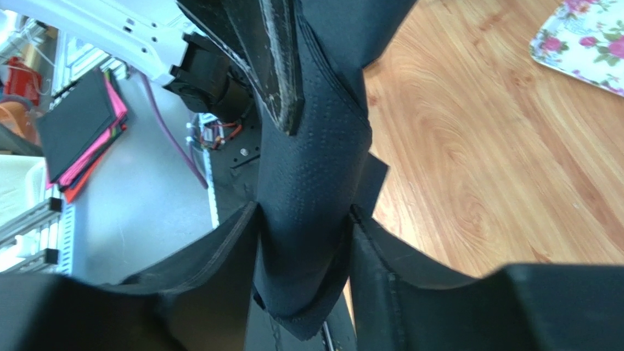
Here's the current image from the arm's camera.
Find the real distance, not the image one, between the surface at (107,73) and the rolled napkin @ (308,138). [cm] 86.4 cm
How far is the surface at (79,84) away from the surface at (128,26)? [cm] 53.0 cm
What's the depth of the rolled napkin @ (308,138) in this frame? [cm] 10.1 cm
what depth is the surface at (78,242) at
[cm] 66.6 cm
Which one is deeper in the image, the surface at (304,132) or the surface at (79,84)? The surface at (79,84)
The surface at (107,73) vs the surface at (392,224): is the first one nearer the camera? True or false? False
